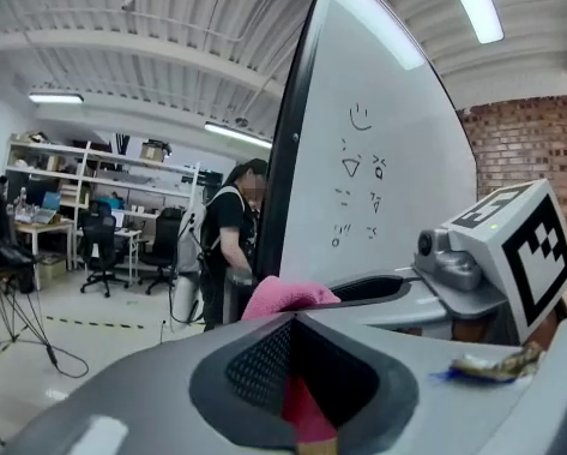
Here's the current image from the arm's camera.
| lens-to-point (258, 323) distance (cm) | 9.4 |
| relative depth point (366, 193) wrt point (320, 187) (cm) | 2.9 |
| camera depth of point (267, 63) (cm) | 151.9 |
| point (415, 183) distance from lens (cm) | 24.3 |
| depth at point (456, 81) (cm) | 92.0 |
| point (229, 95) / point (258, 323) distance (cm) | 289.7 |
